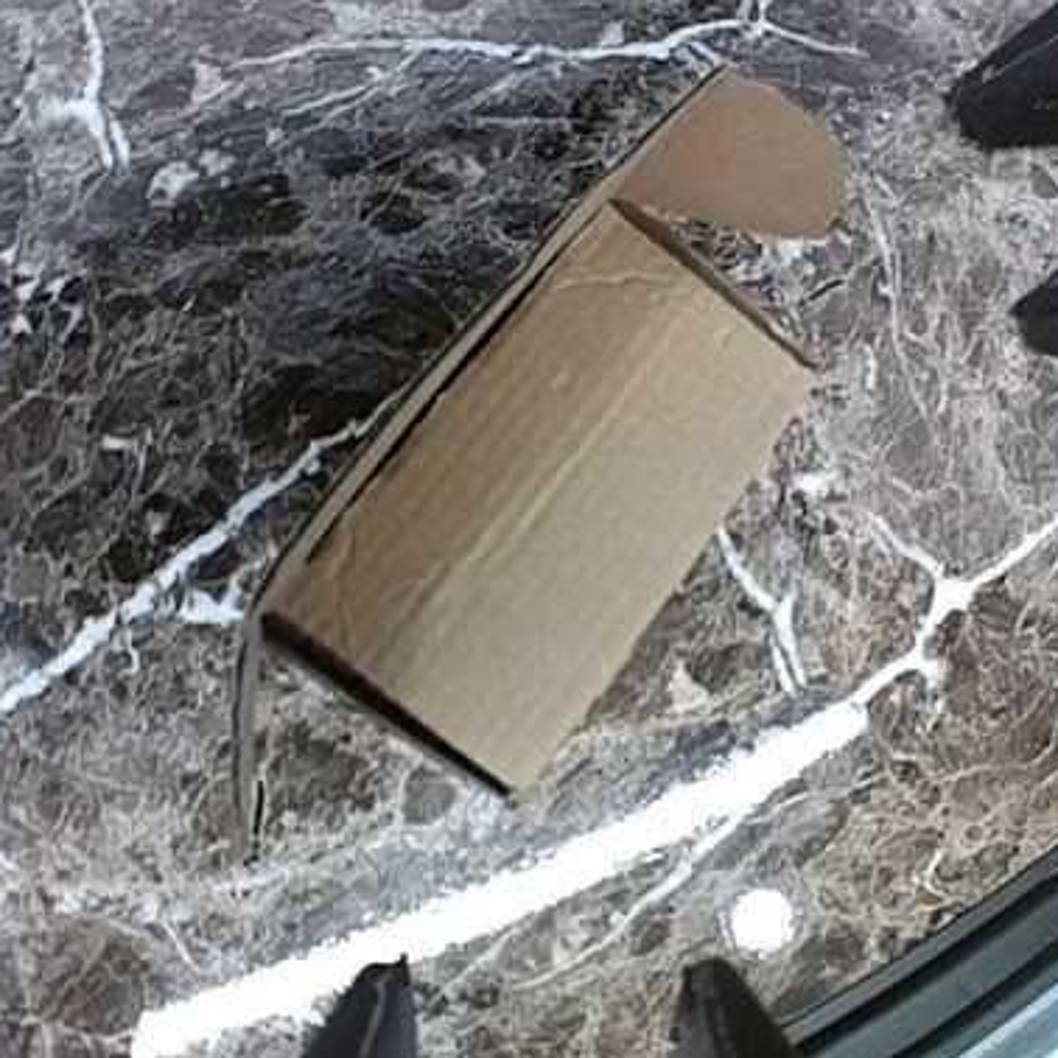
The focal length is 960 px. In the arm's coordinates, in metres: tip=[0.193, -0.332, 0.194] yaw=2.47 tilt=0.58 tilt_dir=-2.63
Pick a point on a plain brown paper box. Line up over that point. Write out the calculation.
Plain brown paper box: pixel (474, 580)
Going straight down, the gripper lands at: (400, 753)
Error right in the image ≈ 0.005 m
Error up in the image ≈ 0.047 m
Image right, in the arm's axes = (cos(yaw), sin(yaw)) = (cos(2.47), sin(2.47)) = (-0.783, 0.622)
Image up, in the arm's axes = (-sin(yaw), cos(yaw)) = (-0.622, -0.783)
Move = error right * image right + error up * image up = 0.005 * (-0.783, 0.622) + 0.047 * (-0.622, -0.783) = (-0.033, -0.034) m
Goal = tip + move = (0.193, -0.332) + (-0.033, -0.034) = (0.160, -0.366) m
Length of the move = sqrt((-0.033)^2 + (-0.034)^2) = 0.047 m
Lined up to begin with (within 0.02 m)? 0.047 >= 0.02, so no
